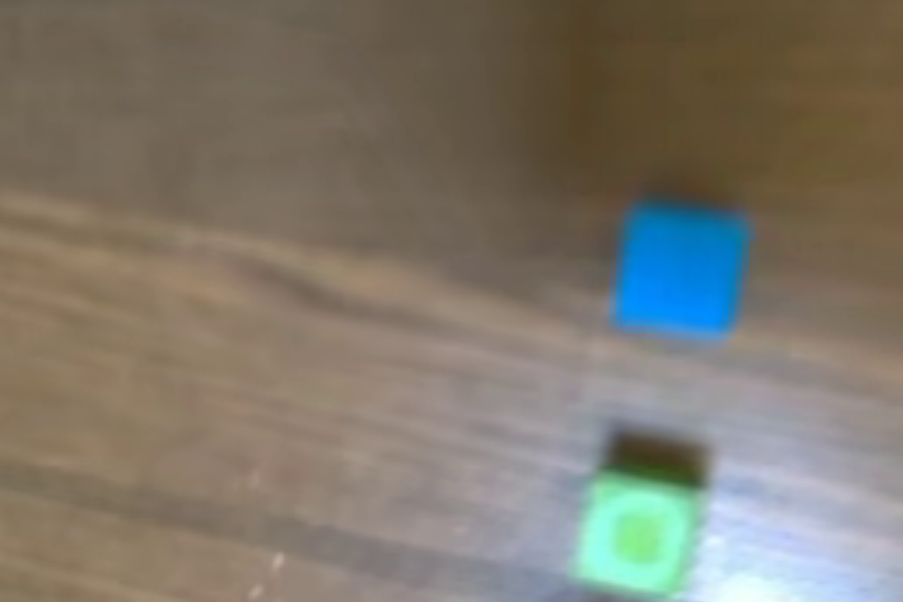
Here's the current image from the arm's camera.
Operator: Suppose the small blue cube located at [673, 288] and a cup placed at the exact middle of the image trade positions. Which way does the small blue cube located at [673, 288] travel, right or left?
Robot: Left
Operator: If a printer prints this photo starting from its bottom edge, which of the green cube located at [642, 516] or the small blue cube located at [673, 288] gets printed first?
Robot: The green cube
